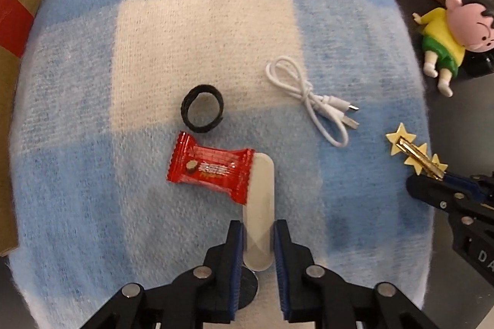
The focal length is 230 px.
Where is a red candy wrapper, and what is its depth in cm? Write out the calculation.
Position in the image: (219, 170)
Opposite edges: (171, 157), (249, 177)
Size in pixels = sqrt((249 - 171)**2 + (177 - 157)**2) = 81 px
Real size ~ 4.4 cm
Depth = focal length * real size / size in pixels = 230 * 4.4 / 81 = 12.5 cm
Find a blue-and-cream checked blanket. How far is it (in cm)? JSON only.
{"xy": [153, 7], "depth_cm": 12.4}
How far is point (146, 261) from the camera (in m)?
0.124
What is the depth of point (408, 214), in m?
0.169
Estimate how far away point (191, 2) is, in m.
0.130
